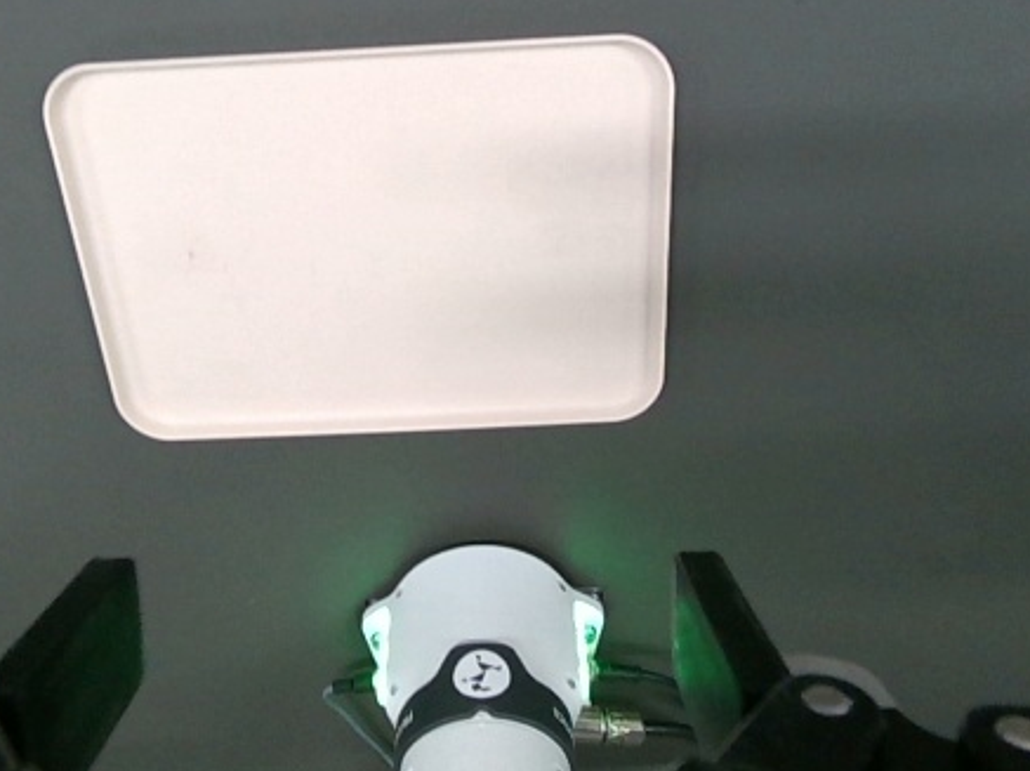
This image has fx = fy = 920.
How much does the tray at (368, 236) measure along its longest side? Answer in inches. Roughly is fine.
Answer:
Looks like 15 in.
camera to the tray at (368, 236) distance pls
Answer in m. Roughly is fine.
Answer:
Estimated at 0.58 m.
